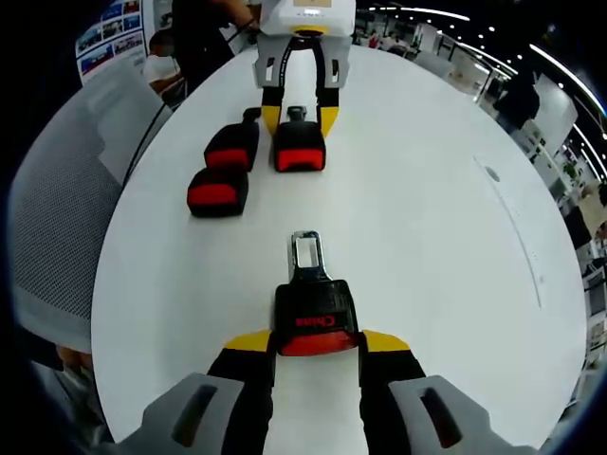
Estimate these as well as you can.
Operator: Would you say the spot at pixel (360, 245) lies more than 0.086 m from where the camera is?
Robot: Yes.
Operator: Depth to the spot at pixel (336, 371), please. In m, please.
Robot: 0.117
Operator: What's the depth to the spot at pixel (426, 227) in m?
Robot: 0.179
